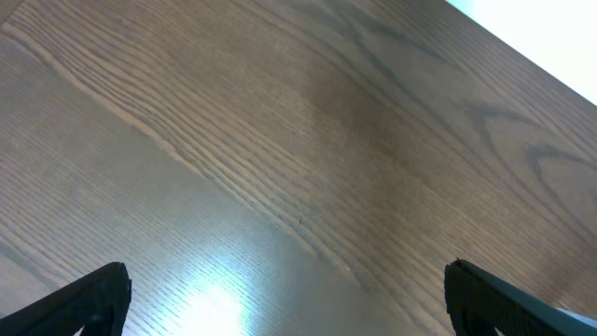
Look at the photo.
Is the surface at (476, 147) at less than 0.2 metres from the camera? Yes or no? No.
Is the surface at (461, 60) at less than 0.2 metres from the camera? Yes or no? No.
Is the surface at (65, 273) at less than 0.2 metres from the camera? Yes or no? No.
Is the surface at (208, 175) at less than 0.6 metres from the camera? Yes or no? Yes.
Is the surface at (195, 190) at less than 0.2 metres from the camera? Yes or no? No.
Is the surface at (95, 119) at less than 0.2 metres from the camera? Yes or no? No.
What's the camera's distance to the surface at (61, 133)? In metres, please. Somewhere near 0.344 metres.
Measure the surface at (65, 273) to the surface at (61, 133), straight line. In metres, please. Around 0.157 metres.
